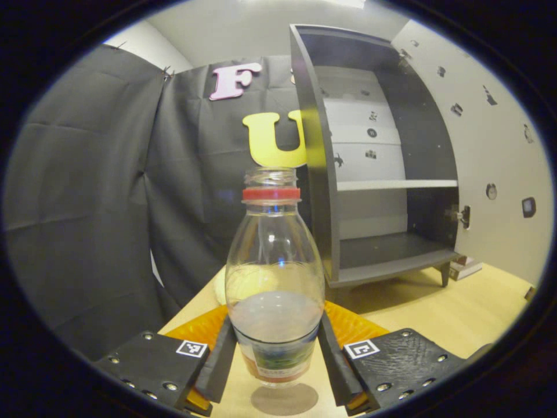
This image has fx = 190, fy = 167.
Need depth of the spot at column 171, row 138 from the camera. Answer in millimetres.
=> Its depth is about 785 millimetres.
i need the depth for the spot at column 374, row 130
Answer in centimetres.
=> Close to 60.8 centimetres.
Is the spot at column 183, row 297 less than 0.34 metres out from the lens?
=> No
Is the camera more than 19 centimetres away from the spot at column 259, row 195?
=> No
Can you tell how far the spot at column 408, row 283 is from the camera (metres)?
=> The camera is 0.455 metres from the spot at column 408, row 283.
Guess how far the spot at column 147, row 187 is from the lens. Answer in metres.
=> Somewhere near 0.771 metres.
